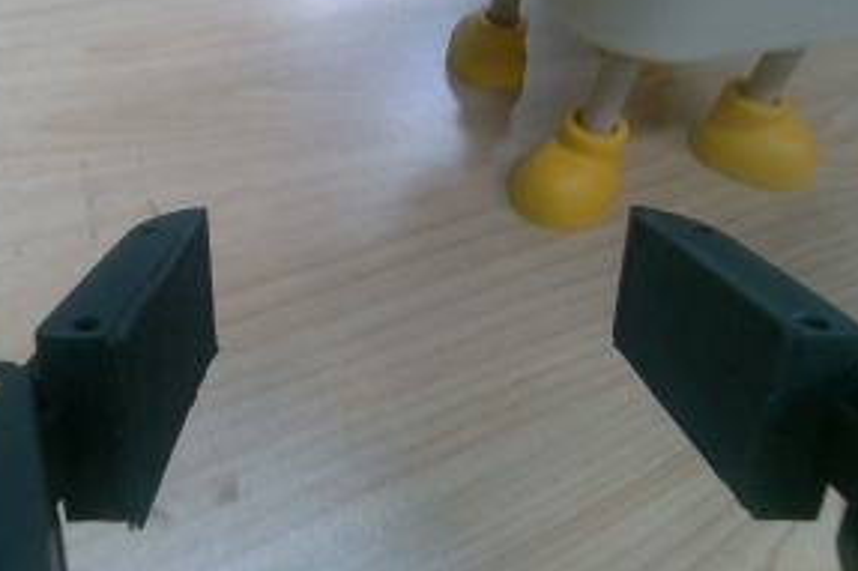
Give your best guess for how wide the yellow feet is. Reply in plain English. It's about 38 millimetres across.
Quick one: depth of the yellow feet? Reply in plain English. 232 millimetres, roughly.
